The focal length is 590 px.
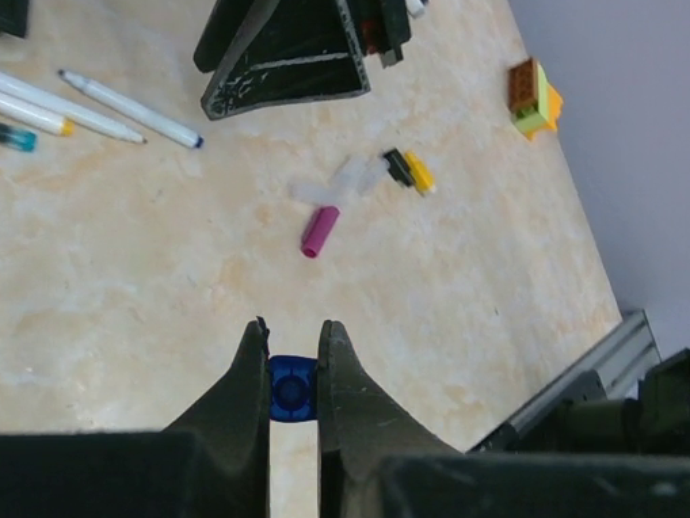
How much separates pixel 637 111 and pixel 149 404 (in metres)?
0.70

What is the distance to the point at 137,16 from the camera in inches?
13.30

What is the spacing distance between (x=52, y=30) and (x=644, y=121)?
2.284 feet

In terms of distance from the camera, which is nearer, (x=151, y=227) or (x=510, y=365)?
(x=151, y=227)

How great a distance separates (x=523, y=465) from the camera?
3.5 cm

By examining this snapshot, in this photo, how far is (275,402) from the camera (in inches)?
4.79

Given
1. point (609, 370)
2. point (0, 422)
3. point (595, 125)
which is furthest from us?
point (595, 125)

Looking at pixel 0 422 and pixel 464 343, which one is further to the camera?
pixel 464 343

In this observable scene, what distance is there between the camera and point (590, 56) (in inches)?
30.48

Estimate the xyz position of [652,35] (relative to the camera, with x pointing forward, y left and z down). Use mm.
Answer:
(728, -368, -268)

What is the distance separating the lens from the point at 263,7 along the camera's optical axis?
233 mm

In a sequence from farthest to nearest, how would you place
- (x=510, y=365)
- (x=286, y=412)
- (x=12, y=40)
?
(x=510, y=365), (x=12, y=40), (x=286, y=412)

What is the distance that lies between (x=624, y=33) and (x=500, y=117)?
0.23 metres

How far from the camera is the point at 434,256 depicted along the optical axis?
0.49 meters

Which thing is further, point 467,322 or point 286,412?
point 467,322

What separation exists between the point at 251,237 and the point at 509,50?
0.51 meters

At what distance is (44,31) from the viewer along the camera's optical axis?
292mm

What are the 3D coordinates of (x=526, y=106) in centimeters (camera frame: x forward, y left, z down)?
(66.7, -20.0, -17.0)

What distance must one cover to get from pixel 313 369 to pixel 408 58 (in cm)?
47.6

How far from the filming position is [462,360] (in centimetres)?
48.3

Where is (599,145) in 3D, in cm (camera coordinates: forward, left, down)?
(78.9, -33.1, -14.8)

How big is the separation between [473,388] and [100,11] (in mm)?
382

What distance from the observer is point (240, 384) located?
0.10 metres
